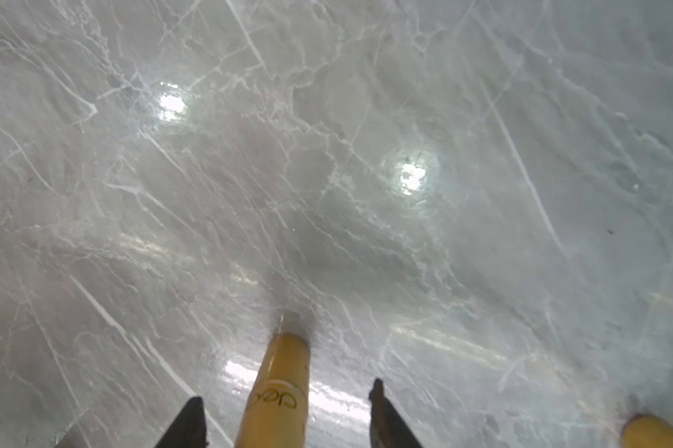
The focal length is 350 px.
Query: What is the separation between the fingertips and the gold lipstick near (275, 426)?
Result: 5 millimetres
